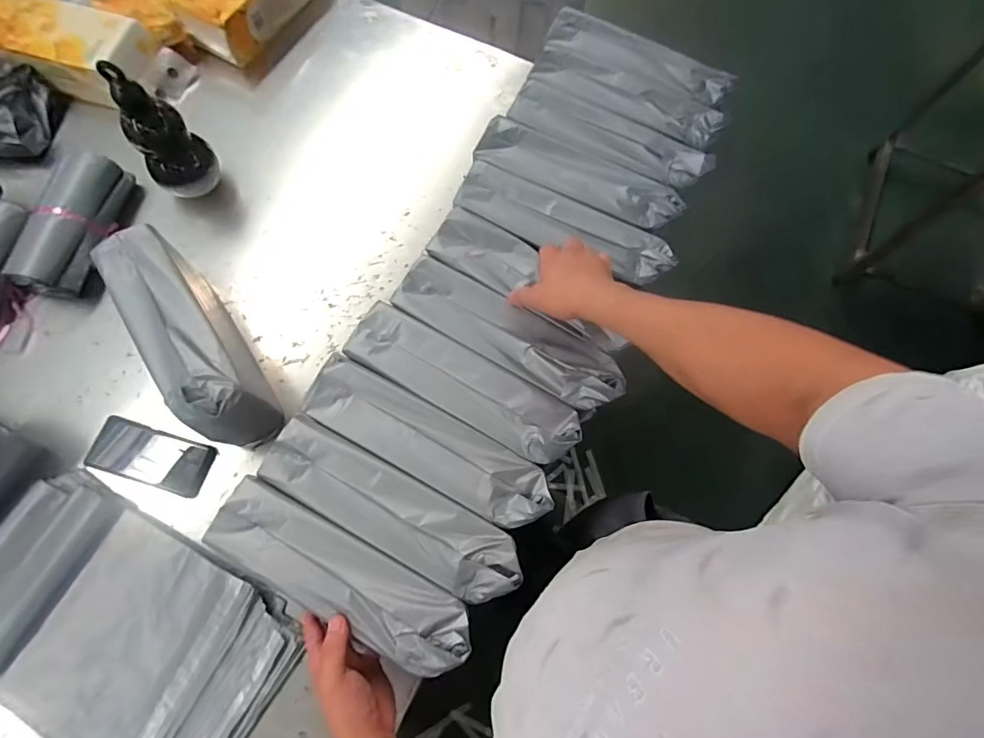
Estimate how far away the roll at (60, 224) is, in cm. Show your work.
Edges: (105, 156), (34, 292)
Physical size parallel to the image plane ≈ 24.8 cm
Apparent size = √((105 − 34)² + (292 − 156)²) = 153 px
Focal length ≈ 470 px
Depth = focal length × physical size ÷ apparent size = 470 × 24.8 ÷ 153 = 76.2 cm
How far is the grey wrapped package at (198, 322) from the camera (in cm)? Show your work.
Edges: (129, 226), (245, 446)
Physical size parallel to the image plane ≈ 35.5 cm
Apparent size = √((245 − 129)² + (446 − 226)²) = 249 px
Depth = focal length × physical size ÷ apparent size = 470 × 35.5 ÷ 249 = 67.0 cm
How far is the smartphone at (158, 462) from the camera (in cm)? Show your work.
Edges: (95, 439), (206, 475)
Physical size parallel to the image plane ≈ 17.2 cm
Apparent size = √((206 − 95)² + (475 − 439)²) = 117 px
Depth = focal length × physical size ÷ apparent size = 470 × 17.2 ÷ 117 = 69.1 cm
